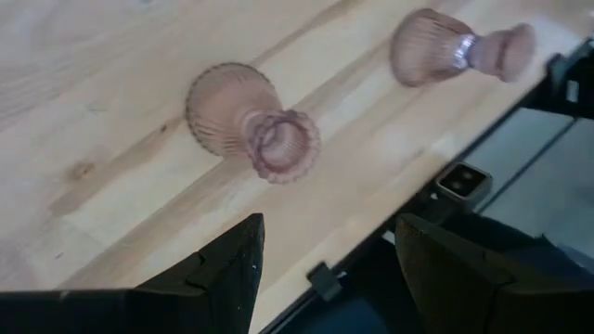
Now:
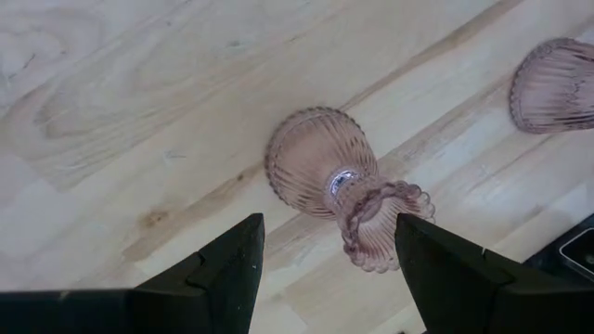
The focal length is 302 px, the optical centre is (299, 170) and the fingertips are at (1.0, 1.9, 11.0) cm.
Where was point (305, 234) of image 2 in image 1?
[230, 179]
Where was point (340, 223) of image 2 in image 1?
[251, 152]
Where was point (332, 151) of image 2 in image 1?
[246, 101]
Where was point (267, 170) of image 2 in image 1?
[188, 121]
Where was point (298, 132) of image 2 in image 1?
[214, 84]
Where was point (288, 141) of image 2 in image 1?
[205, 93]
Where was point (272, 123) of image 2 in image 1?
[189, 78]
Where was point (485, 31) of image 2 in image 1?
out of view
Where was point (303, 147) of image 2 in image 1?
[220, 99]
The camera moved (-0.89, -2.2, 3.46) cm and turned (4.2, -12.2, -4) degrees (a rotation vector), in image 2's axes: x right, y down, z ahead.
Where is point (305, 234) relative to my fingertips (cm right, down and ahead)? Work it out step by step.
Same point in image 1: (230, 179)
Lens distortion: small
Without the rotation = (230, 179) rotated by (-4.2, 12.2, 4) degrees = (294, 198)
Shift in y = 198 - 234 = -36 px
Pixels from centre = 198 - 170 = 28 px
Depth = (focal length * move down - pixels from centre * move ahead) / shift = (302 * (-2.2) - 28 * 3.46) / (-36) = (-664.4 - 96.88) / (-36) = -761.28 / (-36) = 21.1 cm
Right of the camera = (x - centre x) * depth / focal length = (305 - 299) * 21.1 / 302 = 0.4 cm
Down from the camera = (y - centre y) * depth / focal length = (234 - 170) * 21.1 / 302 = 4.5 cm
Offset = (right, down, depth) - fingertips = (0.4, 4.5, 21.1) - (1.0, 1.9, 11.0) = (-0.6, 2.6, 10.1) cm
Between the fingers? no
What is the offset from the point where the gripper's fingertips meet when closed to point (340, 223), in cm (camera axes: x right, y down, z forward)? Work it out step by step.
Same point in image 1: (251, 152)
Lens distortion: small
Without the rotation = (251, 152) rotated by (-4.2, 12.2, 4) degrees = (316, 173)
Shift in y = 173 - 223 = -50 px
Pixels from centre = 173 - 170 = 3 px
Depth = (focal length * move down - pixels from centre * move ahead) / shift = (302 * (-2.2) - 3 * 3.46) / (-50) = (-664.4 - 10.38) / (-50) = -674.78 / (-50) = 13.5 cm
Right of the camera = (x - centre x) * depth / focal length = (340 - 299) * 13.5 / 302 = 1.8 cm
Down from the camera = (y - centre y) * depth / focal length = (223 - 170) * 13.5 / 302 = 2.4 cm
Offset = (right, down, depth) - fingertips = (1.8, 2.4, 13.5) - (1.0, 1.9, 11.0) = (0.8, 0.5, 2.5) cm
Between the fingers? no
